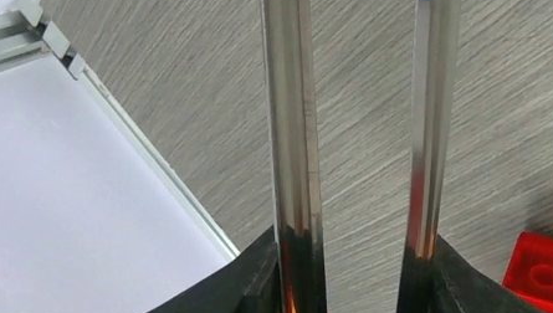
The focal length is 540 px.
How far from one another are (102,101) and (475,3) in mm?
307

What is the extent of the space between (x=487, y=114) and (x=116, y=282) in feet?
0.996

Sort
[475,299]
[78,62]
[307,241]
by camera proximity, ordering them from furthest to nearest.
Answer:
[78,62] > [307,241] > [475,299]

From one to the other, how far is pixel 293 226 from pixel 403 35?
163 millimetres

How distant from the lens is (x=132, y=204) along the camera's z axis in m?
0.453

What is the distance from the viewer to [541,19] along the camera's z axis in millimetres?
203

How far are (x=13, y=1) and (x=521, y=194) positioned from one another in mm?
375

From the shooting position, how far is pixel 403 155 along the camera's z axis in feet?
0.895

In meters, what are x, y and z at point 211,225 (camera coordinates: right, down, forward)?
(-0.047, 0.052, 0.416)

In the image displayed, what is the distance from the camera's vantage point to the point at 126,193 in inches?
17.88

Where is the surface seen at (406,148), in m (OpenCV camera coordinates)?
(0.067, -0.004, 0.270)

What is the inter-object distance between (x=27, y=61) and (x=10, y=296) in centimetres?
18.3

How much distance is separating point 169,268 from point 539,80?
0.325 metres

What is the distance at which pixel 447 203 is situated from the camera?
0.886 feet

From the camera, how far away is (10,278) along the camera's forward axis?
38.4cm

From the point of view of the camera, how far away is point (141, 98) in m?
0.375

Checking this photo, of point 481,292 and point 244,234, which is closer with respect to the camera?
point 481,292

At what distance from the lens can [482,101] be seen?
9.22 inches

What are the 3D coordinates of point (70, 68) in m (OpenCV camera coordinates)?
(-0.154, -0.066, 0.436)

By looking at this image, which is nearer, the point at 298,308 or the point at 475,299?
the point at 475,299

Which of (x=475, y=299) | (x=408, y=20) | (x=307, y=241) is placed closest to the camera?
(x=475, y=299)

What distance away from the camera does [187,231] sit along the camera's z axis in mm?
460

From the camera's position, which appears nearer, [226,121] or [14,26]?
[226,121]
